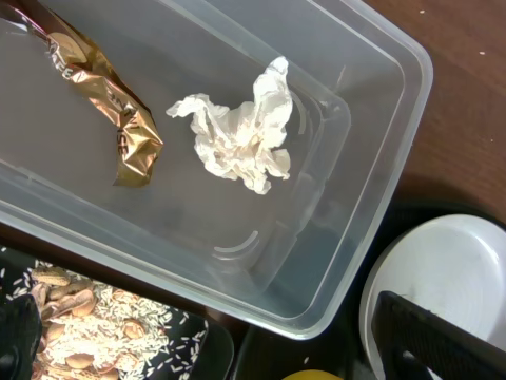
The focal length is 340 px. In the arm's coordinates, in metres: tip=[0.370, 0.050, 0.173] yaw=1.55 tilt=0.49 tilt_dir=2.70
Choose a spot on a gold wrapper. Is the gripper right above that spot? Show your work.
Gold wrapper: pixel (83, 64)
Going straight down, the gripper lands at: (159, 231)
Gap right in the picture ≈ -0.054 m
Gap up in the picture ≈ 0.116 m
Picture right, in the arm's axes = (cos(yaw), sin(yaw)) = (cos(1.55), sin(1.55)) = (0.021, 1.000)
Picture up, in the arm's axes = (-sin(yaw), cos(yaw)) = (-1.000, 0.021)
Move = gap right · picture right + gap up · picture up = -0.054 · (0.021, 1.000) + 0.116 · (-1.000, 0.021) = (-0.117, -0.052) m
Target = tip + move = (0.370, 0.050) + (-0.117, -0.052) = (0.253, -0.002) m
Length of the move = √((-0.117)² + (-0.052)²) = 0.128 m
Lined up (within 0.02 m)? 0.128 ≥ 0.02, so no
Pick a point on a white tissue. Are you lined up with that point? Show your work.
White tissue: pixel (240, 132)
Going straight down, the gripper lands at: (159, 231)
Gap right in the picture ≈ 0.052 m
Gap up in the picture ≈ 0.073 m
Picture right, in the arm's axes = (cos(yaw), sin(yaw)) = (cos(1.55), sin(1.55)) = (0.021, 1.000)
Picture up, in the arm's axes = (-sin(yaw), cos(yaw)) = (-1.000, 0.021)
Move = gap right · picture right + gap up · picture up = 0.052 · (0.021, 1.000) + 0.073 · (-1.000, 0.021) = (-0.072, 0.054) m
Target = tip + move = (0.370, 0.050) + (-0.072, 0.054) = (0.298, 0.104) m
Length of the move = √((-0.072)² + 0.054²) = 0.090 m
Lined up (within 0.02 m)? 0.090 ≥ 0.02, so no
